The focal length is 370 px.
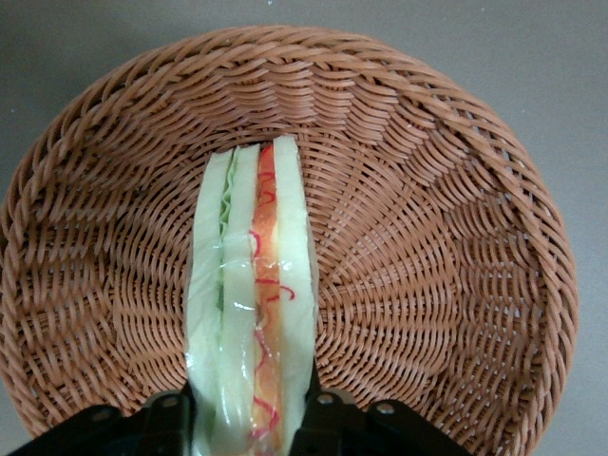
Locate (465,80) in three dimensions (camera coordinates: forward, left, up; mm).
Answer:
(208, -90, 86)

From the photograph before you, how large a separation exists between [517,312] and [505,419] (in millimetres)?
58

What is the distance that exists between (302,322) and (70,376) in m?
0.167

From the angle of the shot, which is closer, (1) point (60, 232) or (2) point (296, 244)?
(2) point (296, 244)

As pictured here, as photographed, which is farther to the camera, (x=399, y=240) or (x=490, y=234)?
(x=399, y=240)

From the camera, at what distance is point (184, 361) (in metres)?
0.232

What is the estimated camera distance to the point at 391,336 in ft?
0.731

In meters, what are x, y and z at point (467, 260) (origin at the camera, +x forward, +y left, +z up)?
(0.207, -0.091, -0.016)

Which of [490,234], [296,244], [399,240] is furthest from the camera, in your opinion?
[399,240]

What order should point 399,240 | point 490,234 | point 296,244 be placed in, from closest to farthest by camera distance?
point 296,244
point 490,234
point 399,240

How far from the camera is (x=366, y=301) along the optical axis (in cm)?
21.8

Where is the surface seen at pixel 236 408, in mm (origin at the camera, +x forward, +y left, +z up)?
(118, 23, -56)

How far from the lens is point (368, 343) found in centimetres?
22.4

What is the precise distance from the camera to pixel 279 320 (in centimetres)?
12.9

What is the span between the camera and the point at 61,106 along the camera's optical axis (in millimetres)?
217

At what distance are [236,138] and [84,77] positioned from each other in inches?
3.90

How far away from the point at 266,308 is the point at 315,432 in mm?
46

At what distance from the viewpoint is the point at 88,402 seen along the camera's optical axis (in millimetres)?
218

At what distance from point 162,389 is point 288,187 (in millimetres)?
169

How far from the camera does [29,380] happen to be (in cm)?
19.9

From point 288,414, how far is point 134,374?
164 millimetres

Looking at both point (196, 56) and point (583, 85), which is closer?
point (196, 56)

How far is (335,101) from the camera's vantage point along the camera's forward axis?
0.589 feet
